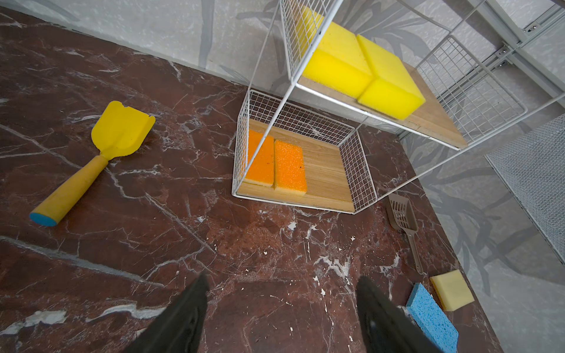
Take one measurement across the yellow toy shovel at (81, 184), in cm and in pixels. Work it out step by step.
True span ≈ 19.7 cm
Opposite edges: (52, 226), (135, 109)
Span in pixels = √((135 - 52)² + (226 - 109)²) = 143 px
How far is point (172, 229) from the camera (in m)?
0.308
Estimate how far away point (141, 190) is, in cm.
31.4
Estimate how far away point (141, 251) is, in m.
0.278
